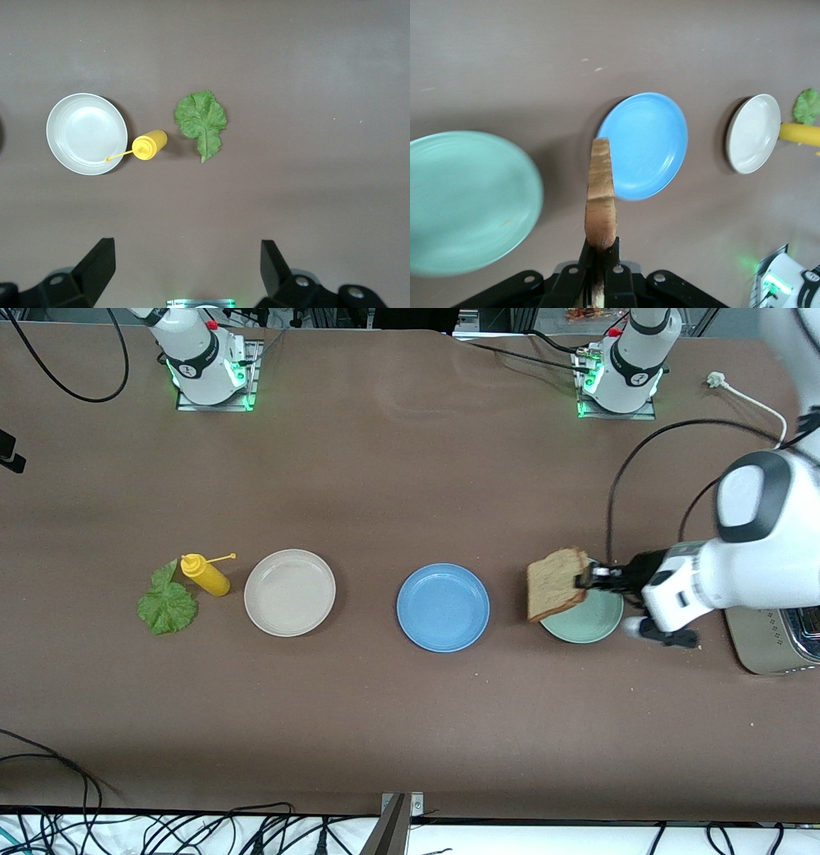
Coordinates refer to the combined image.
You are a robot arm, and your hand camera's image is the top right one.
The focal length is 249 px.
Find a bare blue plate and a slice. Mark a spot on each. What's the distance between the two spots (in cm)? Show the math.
Bare blue plate: at (647, 148), depth ~ 47.3 cm
Slice: at (601, 200), depth ~ 14.4 cm
Gap in the image plane ~ 7.8 cm
Depth gap = 47.3 - 14.4 = 32.9 cm
Straight-line distance = sqrt(gap in the image plane**2 + depth gap**2) = sqrt(7.8**2 + 32.9**2) = 33.8 cm
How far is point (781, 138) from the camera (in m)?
0.694
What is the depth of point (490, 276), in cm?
39.5
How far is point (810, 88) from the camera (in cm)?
71.9
